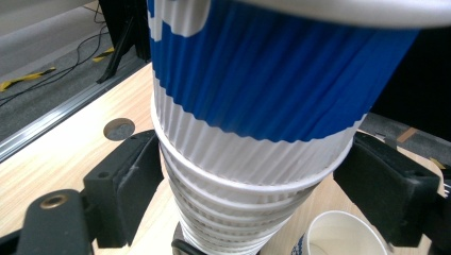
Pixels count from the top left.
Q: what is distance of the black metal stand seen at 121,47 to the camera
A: 1.36m
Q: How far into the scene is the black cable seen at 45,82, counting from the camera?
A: 1.33m
